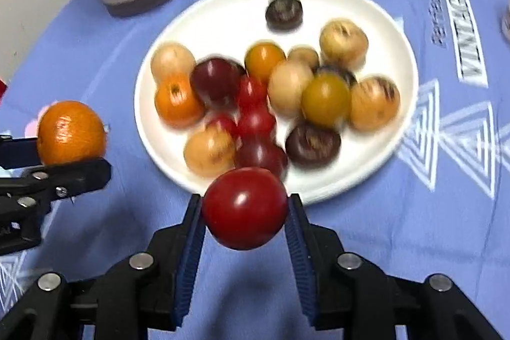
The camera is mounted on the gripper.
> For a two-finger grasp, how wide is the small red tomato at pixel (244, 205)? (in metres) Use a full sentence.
A gripper closing on the small red tomato at pixel (244, 205) needs an opening of about 0.032 m.
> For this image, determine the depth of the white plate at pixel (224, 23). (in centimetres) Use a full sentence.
Seen from the camera, the white plate at pixel (224, 23) lies at a depth of 33.8 cm.
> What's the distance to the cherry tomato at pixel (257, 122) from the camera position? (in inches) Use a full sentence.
From where the picture was taken, the cherry tomato at pixel (257, 122) is about 9.3 in away.
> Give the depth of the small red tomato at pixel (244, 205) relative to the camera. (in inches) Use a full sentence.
The camera is separated from the small red tomato at pixel (244, 205) by 4.1 in.
